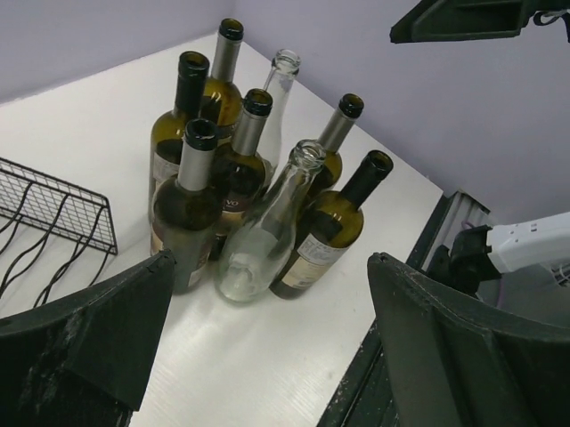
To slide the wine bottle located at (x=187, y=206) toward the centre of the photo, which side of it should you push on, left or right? Left.
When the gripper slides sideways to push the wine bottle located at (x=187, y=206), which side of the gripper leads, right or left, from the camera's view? Left.
